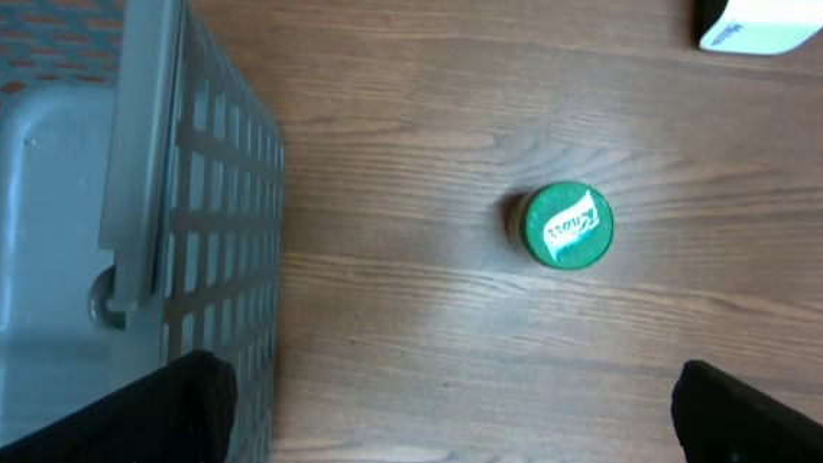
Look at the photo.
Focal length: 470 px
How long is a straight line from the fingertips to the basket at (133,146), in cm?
~12.5 cm

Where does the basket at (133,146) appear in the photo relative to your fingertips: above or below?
above

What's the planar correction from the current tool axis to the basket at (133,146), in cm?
left 9.9 cm, then up 2.6 cm

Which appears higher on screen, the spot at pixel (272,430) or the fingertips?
the fingertips

